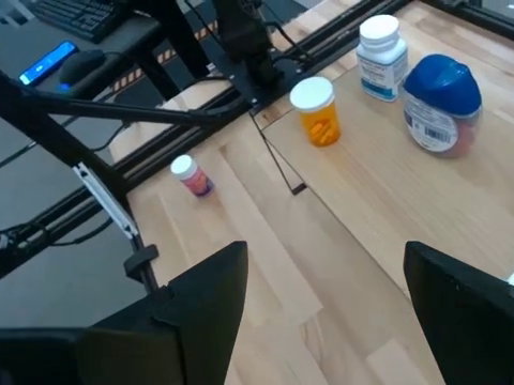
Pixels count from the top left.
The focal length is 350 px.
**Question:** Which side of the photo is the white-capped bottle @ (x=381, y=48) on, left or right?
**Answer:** right

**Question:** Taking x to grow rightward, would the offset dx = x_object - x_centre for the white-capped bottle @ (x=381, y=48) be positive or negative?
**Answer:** positive

